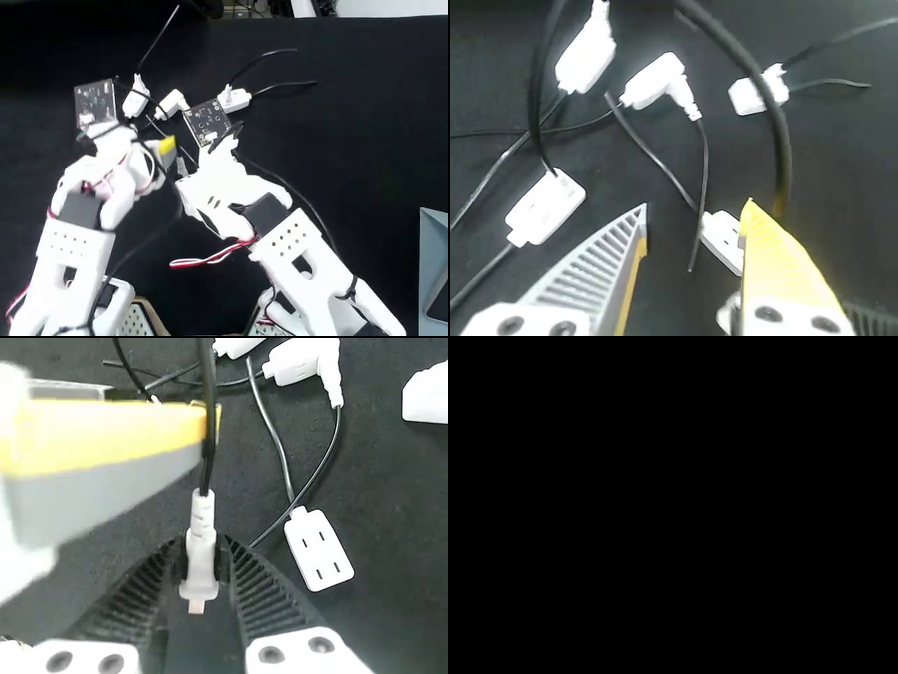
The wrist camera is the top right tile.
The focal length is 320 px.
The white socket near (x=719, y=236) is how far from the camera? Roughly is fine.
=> around 0.25 m
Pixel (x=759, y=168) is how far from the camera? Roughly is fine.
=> around 0.30 m
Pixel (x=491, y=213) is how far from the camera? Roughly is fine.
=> around 0.22 m
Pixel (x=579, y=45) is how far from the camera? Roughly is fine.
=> around 0.26 m
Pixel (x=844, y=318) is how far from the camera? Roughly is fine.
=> around 0.07 m
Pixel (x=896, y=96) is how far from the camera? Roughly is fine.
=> around 0.38 m
